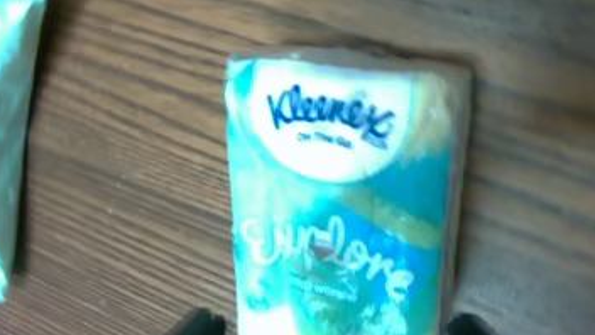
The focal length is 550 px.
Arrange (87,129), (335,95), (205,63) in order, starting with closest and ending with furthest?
(335,95)
(205,63)
(87,129)

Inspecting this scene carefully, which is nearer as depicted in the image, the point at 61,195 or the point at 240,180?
the point at 240,180

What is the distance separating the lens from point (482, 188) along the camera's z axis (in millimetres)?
131

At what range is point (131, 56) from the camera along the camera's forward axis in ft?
0.540

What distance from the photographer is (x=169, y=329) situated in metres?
0.193

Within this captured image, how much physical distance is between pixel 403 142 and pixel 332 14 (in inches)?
1.78

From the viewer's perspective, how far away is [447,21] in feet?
0.403

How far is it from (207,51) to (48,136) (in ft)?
0.234

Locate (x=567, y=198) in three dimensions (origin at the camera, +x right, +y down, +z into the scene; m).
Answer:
(0.063, 0.007, 0.123)

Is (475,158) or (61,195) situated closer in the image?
(475,158)

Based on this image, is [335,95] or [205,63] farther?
[205,63]

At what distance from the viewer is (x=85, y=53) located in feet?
0.563

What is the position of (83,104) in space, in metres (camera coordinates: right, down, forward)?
(-0.067, -0.020, 0.178)

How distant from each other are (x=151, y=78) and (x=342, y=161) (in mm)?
78

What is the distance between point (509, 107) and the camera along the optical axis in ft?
0.402

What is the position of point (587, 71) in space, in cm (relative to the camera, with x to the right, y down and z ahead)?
(6.3, -2.1, 11.3)

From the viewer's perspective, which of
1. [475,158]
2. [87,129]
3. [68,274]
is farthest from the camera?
[68,274]

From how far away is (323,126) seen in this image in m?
0.110

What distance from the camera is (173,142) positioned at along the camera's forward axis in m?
0.168

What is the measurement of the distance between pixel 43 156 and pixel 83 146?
0.019 m

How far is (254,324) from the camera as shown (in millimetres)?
132

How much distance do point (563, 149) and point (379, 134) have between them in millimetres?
47

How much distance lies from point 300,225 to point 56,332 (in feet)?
0.475
